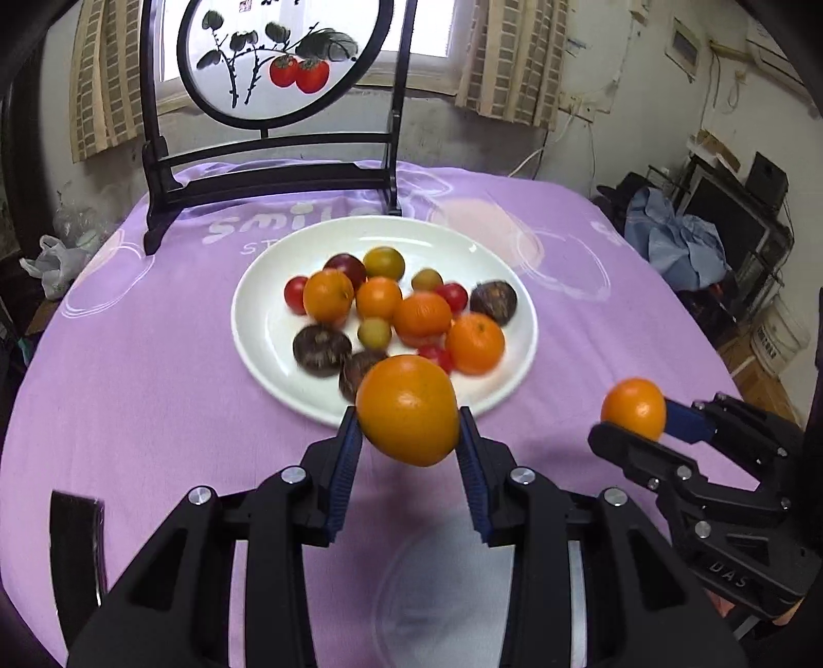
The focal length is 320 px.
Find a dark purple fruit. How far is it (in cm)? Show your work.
Pixel: (495, 298)
Edges: (474, 289), (515, 310)
Size in the image = sqrt((515 - 474)^2 + (310 - 289)^2) = 46 px
Real size: about 4.1 cm
Distance from the camera = focal length * real size / size in the image = 320 * 4.1 / 46 = 28.5 cm
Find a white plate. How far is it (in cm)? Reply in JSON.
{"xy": [264, 326], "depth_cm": 24.3}
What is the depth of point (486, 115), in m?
0.684
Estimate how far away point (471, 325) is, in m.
0.223
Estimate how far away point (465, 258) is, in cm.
32.6
